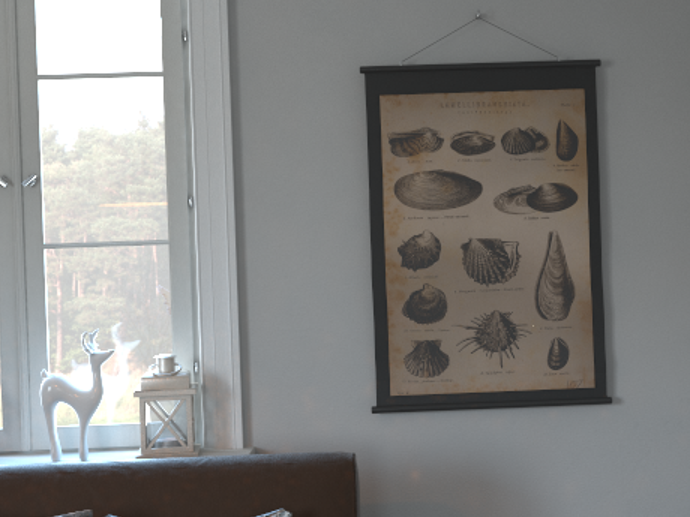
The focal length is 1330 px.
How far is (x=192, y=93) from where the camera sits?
4.40m

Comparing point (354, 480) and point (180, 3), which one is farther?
point (180, 3)

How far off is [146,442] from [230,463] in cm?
51

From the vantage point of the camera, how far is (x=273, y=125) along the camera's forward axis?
173 inches

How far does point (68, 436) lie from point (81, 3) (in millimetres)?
1432

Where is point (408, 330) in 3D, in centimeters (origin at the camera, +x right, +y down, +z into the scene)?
(21, 24, 436)

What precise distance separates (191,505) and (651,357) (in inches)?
62.8

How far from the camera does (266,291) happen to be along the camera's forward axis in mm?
4409

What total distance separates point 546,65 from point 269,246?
109 centimetres

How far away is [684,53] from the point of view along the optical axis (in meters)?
4.34

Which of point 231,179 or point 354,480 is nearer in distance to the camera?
point 354,480

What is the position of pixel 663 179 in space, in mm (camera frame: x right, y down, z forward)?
(1058, -264, 4349)

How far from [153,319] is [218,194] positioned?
1.56 feet

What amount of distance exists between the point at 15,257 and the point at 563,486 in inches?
77.0

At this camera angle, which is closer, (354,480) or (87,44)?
(354,480)

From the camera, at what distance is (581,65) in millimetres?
4307

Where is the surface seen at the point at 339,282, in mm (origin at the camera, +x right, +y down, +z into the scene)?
(-15, 79, 4397)

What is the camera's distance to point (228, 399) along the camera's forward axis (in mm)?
4398

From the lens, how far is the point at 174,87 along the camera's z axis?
14.6ft

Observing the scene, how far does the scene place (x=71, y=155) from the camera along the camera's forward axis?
14.7 ft

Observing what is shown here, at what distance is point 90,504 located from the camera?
381cm
